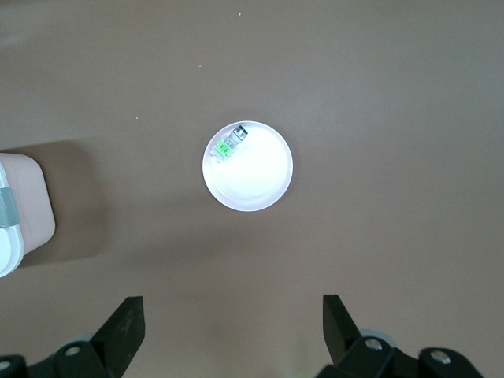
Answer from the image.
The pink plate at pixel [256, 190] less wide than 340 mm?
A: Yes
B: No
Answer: A: Yes
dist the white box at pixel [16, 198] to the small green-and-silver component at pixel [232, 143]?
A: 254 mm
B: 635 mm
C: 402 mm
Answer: C: 402 mm
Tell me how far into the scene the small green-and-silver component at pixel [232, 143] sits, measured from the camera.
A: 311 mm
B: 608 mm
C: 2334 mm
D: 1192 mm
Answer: B: 608 mm
